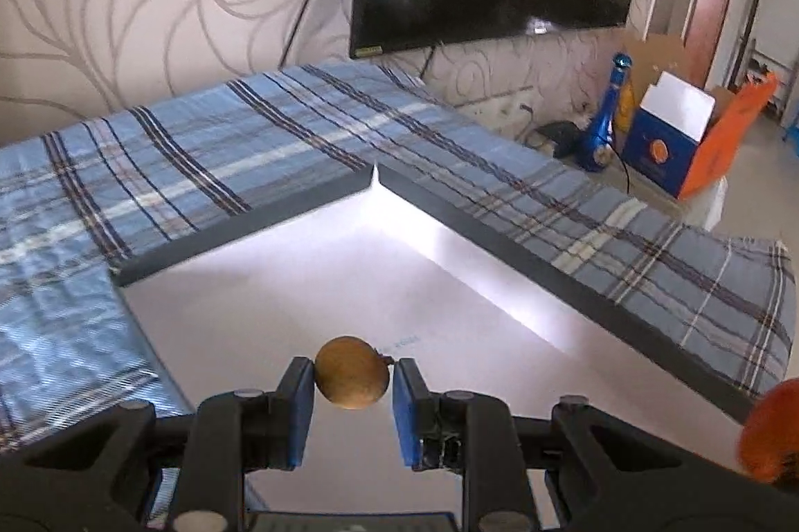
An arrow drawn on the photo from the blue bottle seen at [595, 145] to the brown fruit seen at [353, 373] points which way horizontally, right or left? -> left
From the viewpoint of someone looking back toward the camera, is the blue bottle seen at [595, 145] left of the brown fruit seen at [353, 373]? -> yes
